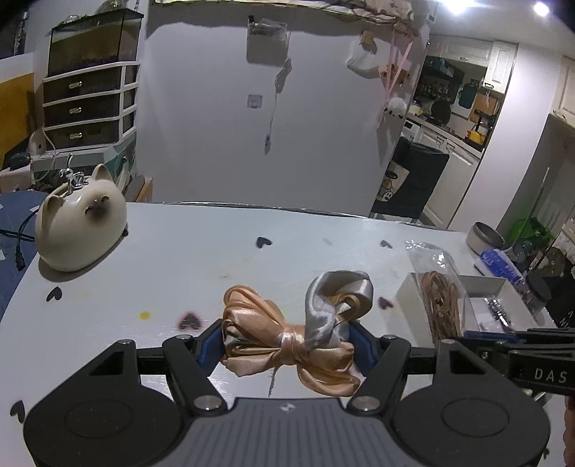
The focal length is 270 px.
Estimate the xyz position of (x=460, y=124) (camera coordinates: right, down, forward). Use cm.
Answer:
(189.2, -151.3, 218.0)

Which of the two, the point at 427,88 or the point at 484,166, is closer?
the point at 484,166

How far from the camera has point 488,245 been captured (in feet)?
1.88

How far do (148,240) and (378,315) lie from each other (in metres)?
0.39

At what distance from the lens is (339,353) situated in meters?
0.13

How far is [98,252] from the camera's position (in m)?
0.34

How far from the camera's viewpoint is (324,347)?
131mm

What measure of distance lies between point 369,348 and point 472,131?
2.44 meters

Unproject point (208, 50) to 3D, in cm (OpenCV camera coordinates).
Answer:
(-28.7, -78.5, 72.9)

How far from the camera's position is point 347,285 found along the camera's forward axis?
0.478 feet

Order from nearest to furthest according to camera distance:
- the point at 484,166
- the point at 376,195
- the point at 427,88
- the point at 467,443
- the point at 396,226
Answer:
the point at 467,443 → the point at 396,226 → the point at 376,195 → the point at 484,166 → the point at 427,88

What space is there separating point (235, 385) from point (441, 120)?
3248 millimetres

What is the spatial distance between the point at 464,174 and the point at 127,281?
2360mm

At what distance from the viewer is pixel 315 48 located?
2.560 feet

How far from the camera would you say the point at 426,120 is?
7.326ft

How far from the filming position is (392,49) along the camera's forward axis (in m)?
0.78

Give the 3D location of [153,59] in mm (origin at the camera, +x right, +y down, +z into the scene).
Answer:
(-499, -764, 698)

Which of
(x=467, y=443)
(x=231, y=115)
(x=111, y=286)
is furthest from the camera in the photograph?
(x=231, y=115)

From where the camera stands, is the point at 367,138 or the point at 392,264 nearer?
the point at 392,264

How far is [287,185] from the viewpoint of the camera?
118.2 centimetres

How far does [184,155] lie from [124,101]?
374mm

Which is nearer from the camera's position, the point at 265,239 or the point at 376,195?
the point at 265,239

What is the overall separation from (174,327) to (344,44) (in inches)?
43.45
